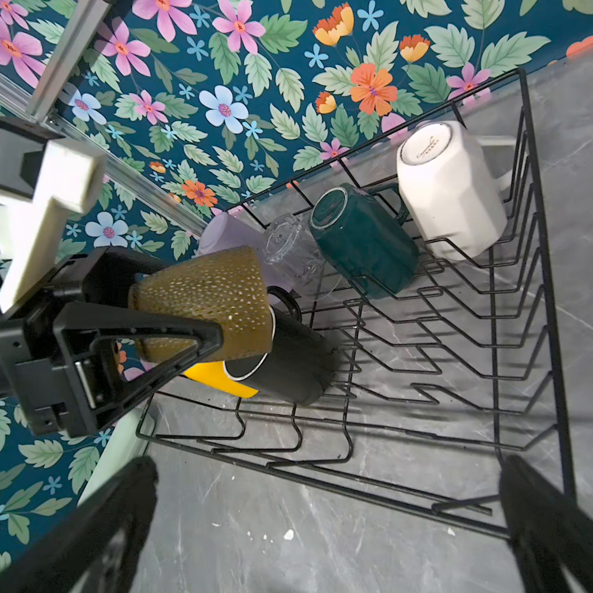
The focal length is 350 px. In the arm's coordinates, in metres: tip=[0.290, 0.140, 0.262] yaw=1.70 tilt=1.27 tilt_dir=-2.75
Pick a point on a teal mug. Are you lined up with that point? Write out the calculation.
Teal mug: at (363, 241)
Going straight down, the gripper lands at: (546, 542)
Offset right in the picture ≈ -0.050 m
Offset up in the picture ≈ 0.217 m
Picture right, in the arm's axes = (cos(yaw), sin(yaw)) = (cos(1.70), sin(1.70)) = (-0.129, 0.992)
Picture up, in the arm's axes = (-sin(yaw), cos(yaw)) = (-0.992, -0.129)
Move = offset right * picture right + offset up * picture up = -0.050 * (-0.129, 0.992) + 0.217 * (-0.992, -0.129) = (-0.209, -0.078) m
Target = tip + move = (0.290, 0.140) + (-0.209, -0.078) = (0.081, 0.062) m
Distance to move = sqrt((-0.209)^2 + (-0.078)^2) = 0.223 m
Lined up (within 0.02 m)? 0.223 >= 0.02, so no
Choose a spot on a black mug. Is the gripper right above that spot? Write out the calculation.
Black mug: at (291, 374)
Going straight down, the gripper lands at: (546, 542)
Offset right in the picture ≈ -0.167 m
Offset up in the picture ≈ 0.135 m
Picture right, in the arm's axes = (cos(yaw), sin(yaw)) = (cos(1.70), sin(1.70)) = (-0.129, 0.992)
Picture up, in the arm's axes = (-sin(yaw), cos(yaw)) = (-0.992, -0.129)
Move = offset right * picture right + offset up * picture up = -0.167 * (-0.129, 0.992) + 0.135 * (-0.992, -0.129) = (-0.112, -0.183) m
Target = tip + move = (0.290, 0.140) + (-0.112, -0.183) = (0.178, -0.043) m
Distance to move = sqrt((-0.112)^2 + (-0.183)^2) = 0.215 m
Lined up (within 0.02 m)? 0.215 >= 0.02, so no
